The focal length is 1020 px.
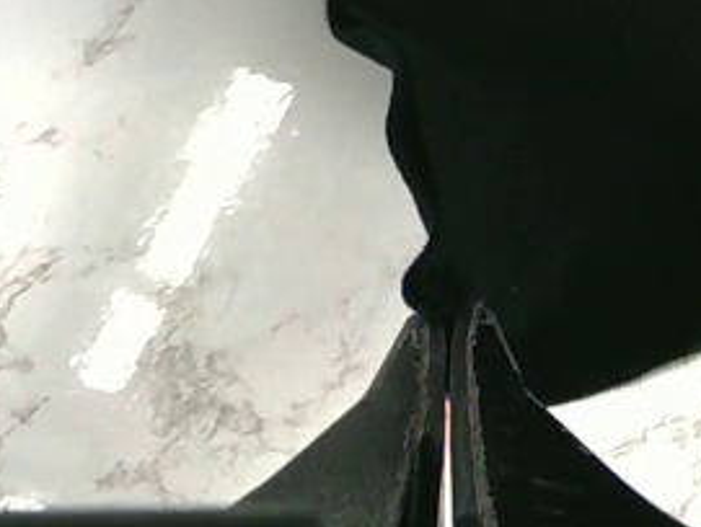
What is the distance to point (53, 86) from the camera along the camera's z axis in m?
0.197

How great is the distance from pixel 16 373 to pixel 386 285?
0.083 meters

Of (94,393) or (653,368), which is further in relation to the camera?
(653,368)

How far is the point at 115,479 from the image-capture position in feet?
0.803

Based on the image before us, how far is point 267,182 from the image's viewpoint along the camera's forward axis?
220mm

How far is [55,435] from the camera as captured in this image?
23.5cm

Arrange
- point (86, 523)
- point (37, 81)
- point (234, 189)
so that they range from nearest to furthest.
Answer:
point (86, 523) < point (37, 81) < point (234, 189)

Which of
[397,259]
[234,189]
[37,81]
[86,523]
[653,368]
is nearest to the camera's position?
[86,523]

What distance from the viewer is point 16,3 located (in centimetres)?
18.9

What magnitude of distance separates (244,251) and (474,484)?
14.5cm

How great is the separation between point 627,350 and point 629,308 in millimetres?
13

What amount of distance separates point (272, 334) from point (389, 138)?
0.173 ft

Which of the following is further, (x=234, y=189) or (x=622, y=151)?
(x=622, y=151)

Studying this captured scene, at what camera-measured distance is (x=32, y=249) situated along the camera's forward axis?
21.2cm

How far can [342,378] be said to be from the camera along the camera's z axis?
0.819ft

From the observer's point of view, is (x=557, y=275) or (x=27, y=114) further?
(x=557, y=275)

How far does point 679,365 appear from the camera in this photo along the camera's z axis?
282 mm

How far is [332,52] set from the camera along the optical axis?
0.688ft

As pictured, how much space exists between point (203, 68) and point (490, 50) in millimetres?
65

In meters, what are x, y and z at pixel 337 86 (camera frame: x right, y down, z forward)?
(-0.002, -0.037, 0.213)

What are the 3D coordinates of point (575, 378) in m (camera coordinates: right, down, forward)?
(0.061, 0.031, 0.272)

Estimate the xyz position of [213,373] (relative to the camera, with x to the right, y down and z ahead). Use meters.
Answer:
(-0.031, 0.025, 0.239)
